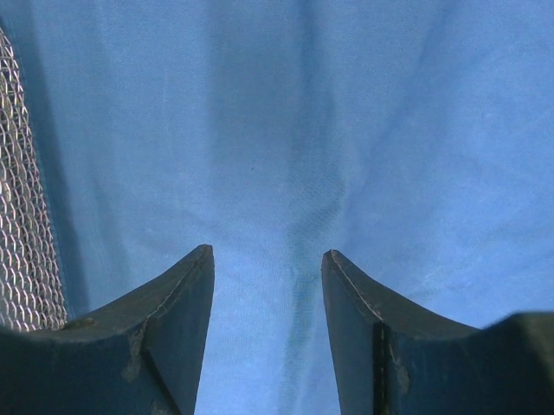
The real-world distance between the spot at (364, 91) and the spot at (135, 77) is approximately 11.4 centimetres.
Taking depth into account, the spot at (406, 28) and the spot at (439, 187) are 8.5 centimetres apart.
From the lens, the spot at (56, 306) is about 20.5 centimetres away.
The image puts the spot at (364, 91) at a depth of 18.8 centimetres.
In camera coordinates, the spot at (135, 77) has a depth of 18.4 centimetres.
